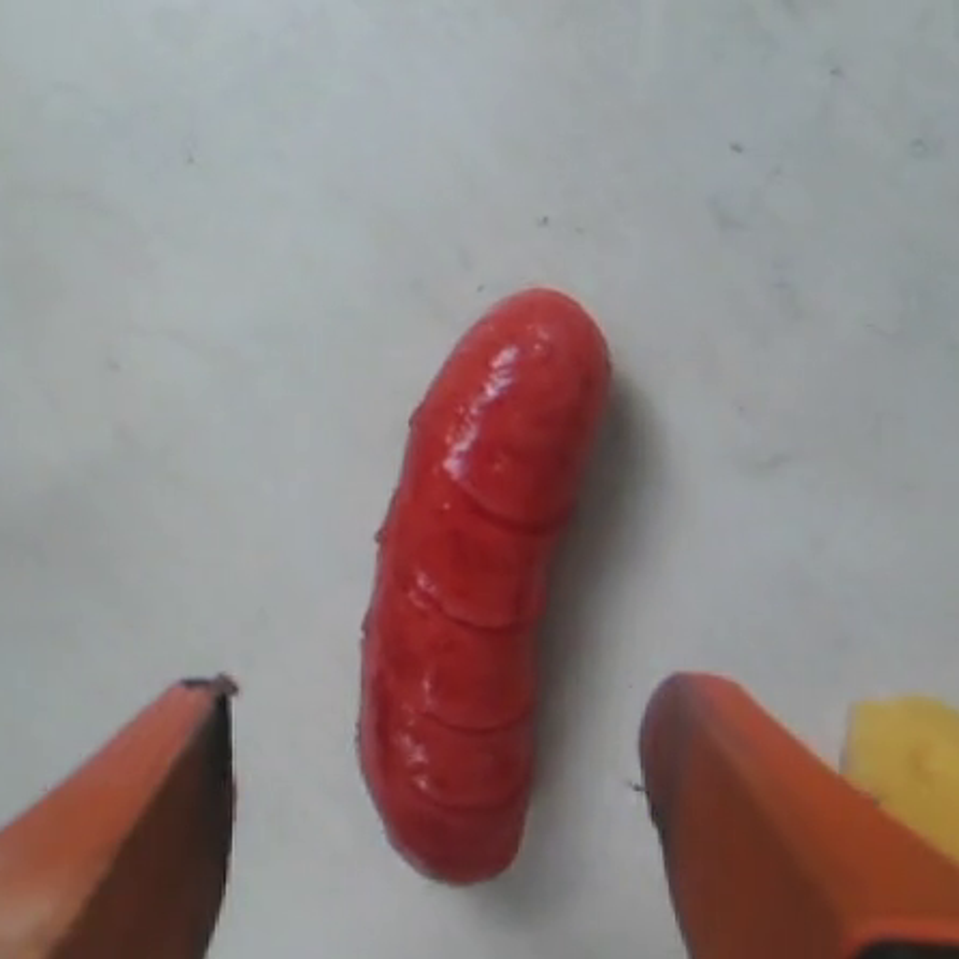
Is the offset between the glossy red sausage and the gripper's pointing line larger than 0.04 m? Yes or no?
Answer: no
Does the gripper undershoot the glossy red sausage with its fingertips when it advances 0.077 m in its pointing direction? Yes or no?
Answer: no
